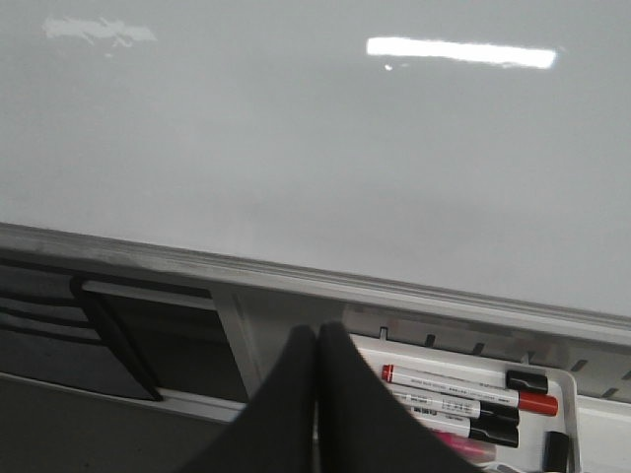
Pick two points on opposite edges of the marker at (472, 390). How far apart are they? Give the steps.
Real size ≈ 14.3 cm
Edge pixels: (381, 372), (557, 407)
Size in the image = √((557 − 381)² + (407 − 372)²) = 179 px
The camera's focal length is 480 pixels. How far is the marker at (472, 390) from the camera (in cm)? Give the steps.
Distance from the camera = focal length × real size ÷ size in the image = 480 × 14.3 ÷ 179 = 38.3 cm
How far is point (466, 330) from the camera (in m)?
0.389
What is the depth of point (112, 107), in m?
0.303
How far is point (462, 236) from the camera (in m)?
0.285
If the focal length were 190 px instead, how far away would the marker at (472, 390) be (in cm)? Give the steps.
Distance from the camera = focal length × real size ÷ size in the image = 190 × 14.3 ÷ 179 = 15.2 cm
